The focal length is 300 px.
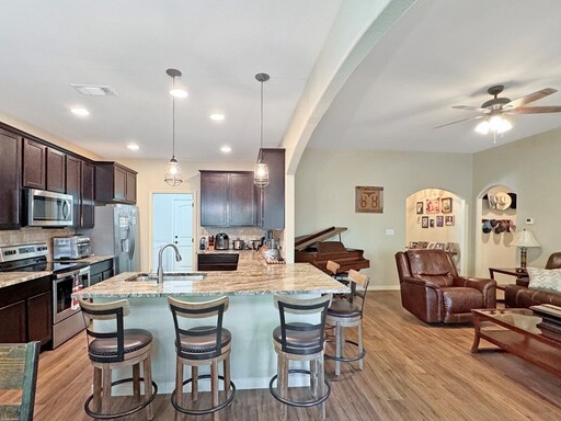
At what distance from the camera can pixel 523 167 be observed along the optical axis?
5.70 m

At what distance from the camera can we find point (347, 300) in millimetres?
3242

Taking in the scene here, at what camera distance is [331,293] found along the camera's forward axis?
2410mm

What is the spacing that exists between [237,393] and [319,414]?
739 millimetres

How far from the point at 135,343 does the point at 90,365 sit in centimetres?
144

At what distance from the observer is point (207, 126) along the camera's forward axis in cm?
430

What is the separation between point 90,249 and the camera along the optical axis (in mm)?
4724

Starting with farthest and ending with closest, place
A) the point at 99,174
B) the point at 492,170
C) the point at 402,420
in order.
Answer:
the point at 492,170
the point at 99,174
the point at 402,420

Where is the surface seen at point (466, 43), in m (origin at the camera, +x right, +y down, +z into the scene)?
(1.50, -1.34, 2.61)

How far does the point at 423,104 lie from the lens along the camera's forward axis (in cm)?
390

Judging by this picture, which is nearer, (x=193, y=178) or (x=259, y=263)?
(x=259, y=263)

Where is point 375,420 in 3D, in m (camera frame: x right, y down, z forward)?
(0.70, 1.56, 2.17)

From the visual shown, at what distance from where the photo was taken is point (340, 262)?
5388 millimetres

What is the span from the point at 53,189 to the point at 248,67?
315cm

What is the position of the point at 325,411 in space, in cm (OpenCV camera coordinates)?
(35, 155, 223)

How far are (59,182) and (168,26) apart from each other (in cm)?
309

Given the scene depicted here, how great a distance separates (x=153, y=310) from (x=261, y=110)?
2.55 meters

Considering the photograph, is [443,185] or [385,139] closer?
[385,139]

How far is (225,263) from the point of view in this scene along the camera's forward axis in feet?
18.4

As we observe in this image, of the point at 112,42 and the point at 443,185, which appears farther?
the point at 443,185

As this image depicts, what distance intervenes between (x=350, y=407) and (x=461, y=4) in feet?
9.86

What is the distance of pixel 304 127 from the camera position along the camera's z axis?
3147mm

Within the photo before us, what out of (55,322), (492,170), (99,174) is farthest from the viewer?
(492,170)
